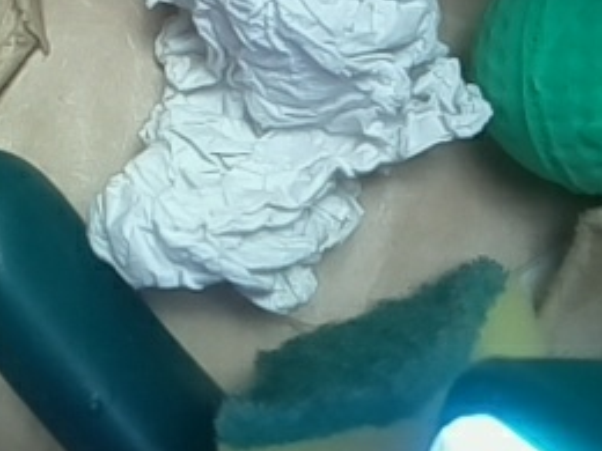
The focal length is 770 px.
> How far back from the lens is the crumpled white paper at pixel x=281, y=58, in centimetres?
10.9 cm.
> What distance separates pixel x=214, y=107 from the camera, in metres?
0.124 m.
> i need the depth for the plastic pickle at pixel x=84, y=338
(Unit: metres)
0.113 m.
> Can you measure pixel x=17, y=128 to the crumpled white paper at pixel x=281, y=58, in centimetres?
5.1 cm.
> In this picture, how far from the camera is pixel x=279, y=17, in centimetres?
10.3 cm.
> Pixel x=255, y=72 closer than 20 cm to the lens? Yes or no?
Yes.
